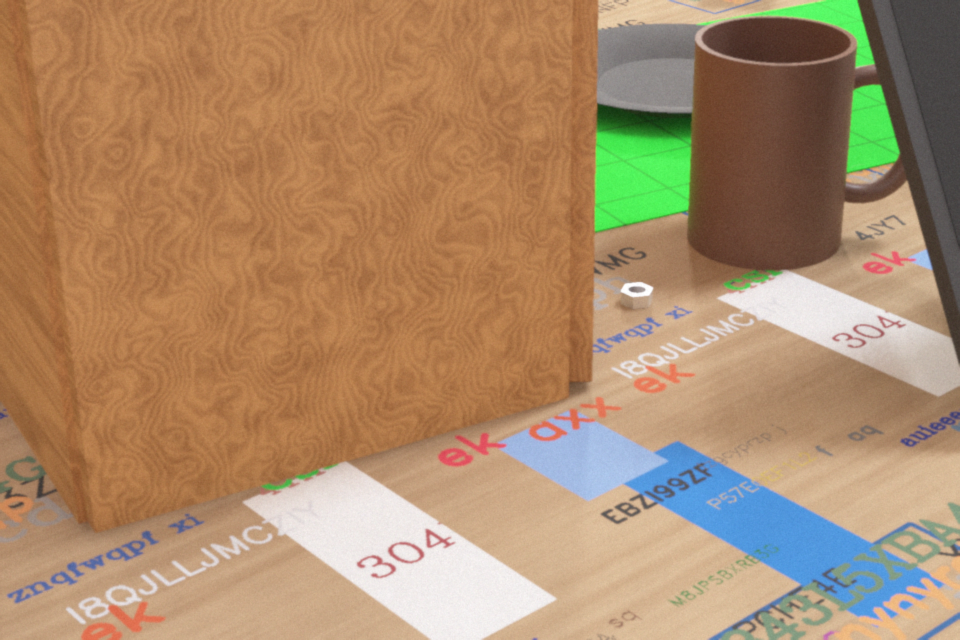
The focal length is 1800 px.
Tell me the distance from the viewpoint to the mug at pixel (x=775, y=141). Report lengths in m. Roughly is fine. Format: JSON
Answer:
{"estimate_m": 0.82}
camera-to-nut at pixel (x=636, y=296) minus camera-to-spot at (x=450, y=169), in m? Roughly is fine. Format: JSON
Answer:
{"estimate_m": 0.14}
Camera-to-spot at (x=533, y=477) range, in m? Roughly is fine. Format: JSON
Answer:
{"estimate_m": 0.69}
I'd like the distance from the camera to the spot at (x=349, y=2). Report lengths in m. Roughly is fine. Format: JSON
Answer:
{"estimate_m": 0.62}
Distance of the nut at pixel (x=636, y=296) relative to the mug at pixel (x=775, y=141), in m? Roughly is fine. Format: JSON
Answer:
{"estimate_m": 0.10}
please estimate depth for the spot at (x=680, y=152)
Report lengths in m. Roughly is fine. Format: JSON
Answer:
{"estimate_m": 0.99}
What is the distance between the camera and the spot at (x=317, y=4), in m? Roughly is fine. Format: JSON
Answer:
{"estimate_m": 0.62}
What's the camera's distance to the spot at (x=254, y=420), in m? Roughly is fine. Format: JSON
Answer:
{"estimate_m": 0.67}
